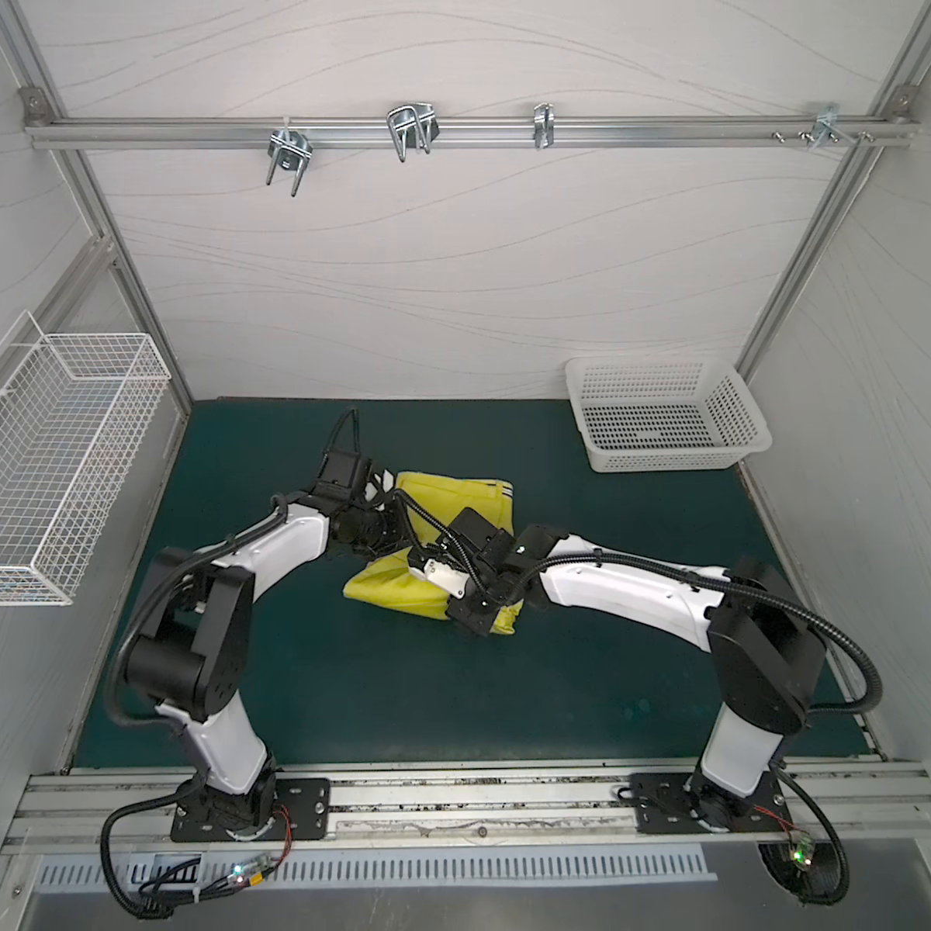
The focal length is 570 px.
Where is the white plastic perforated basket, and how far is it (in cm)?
(683, 413), 122.0 cm
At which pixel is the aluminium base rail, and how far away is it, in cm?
(374, 804), 76.5 cm
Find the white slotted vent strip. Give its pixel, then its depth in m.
(418, 870), 0.716 m
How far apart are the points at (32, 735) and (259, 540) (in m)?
0.523
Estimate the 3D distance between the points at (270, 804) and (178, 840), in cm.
16.7
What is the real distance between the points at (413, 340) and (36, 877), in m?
0.977
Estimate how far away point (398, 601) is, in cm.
84.2
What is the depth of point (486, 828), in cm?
74.1
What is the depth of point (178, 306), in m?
1.072
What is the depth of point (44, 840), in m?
0.734
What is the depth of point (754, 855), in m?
0.723
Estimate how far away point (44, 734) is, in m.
0.806
